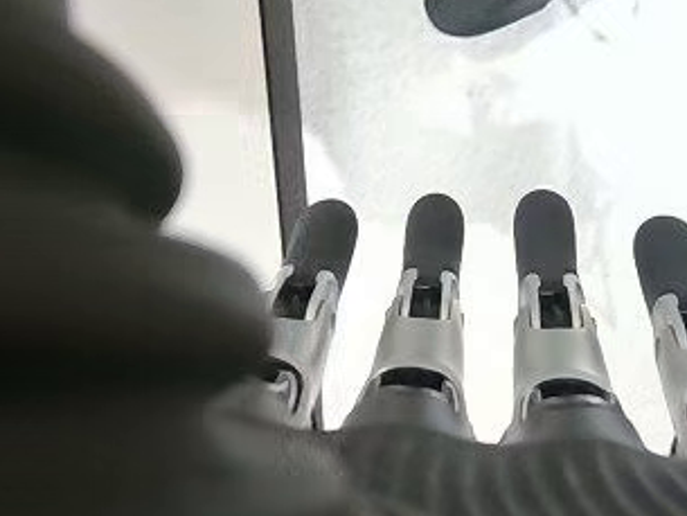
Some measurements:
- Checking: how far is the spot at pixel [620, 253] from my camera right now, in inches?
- Estimated at 21.3in.
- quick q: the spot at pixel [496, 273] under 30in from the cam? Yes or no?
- Yes
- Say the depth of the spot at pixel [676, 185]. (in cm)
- Somewhere near 50.4cm.
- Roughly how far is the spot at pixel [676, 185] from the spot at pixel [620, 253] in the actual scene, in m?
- Around 0.073m.
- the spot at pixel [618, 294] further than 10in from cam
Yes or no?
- Yes
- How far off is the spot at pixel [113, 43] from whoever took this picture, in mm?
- 393mm from the camera.
